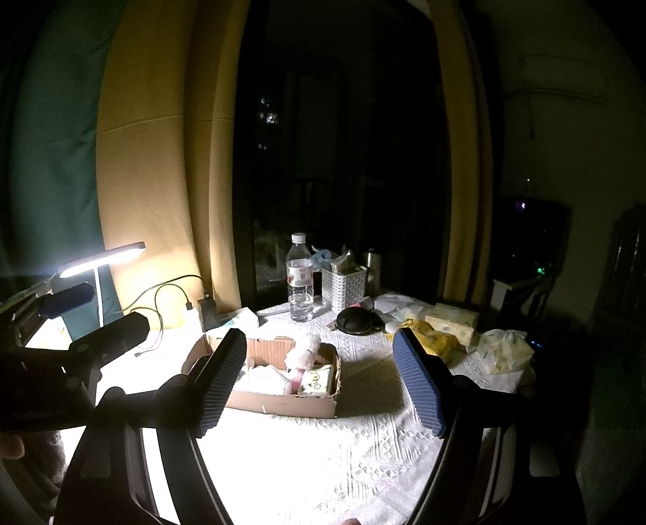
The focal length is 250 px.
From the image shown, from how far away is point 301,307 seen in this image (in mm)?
620

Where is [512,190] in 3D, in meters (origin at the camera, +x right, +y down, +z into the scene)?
(1.440, -0.554, 1.389)

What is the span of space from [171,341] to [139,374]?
13.3 cm

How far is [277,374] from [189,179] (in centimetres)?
39.7

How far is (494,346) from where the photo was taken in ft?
1.346

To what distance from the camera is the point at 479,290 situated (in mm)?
921

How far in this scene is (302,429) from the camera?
323 mm

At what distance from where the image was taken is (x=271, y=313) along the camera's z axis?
0.664 m

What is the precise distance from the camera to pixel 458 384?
0.075 meters

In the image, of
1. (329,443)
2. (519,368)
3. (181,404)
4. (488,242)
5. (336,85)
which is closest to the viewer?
(181,404)

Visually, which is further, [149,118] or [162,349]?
[162,349]

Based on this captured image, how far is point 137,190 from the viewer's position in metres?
0.371

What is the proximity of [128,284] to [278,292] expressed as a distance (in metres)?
0.442

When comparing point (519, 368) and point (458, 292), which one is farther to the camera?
point (458, 292)

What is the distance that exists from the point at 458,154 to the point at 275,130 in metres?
0.632

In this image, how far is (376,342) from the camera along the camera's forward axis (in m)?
0.544

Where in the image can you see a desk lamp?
[101,258]

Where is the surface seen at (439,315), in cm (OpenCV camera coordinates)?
(27.3, 11.8, 51.6)
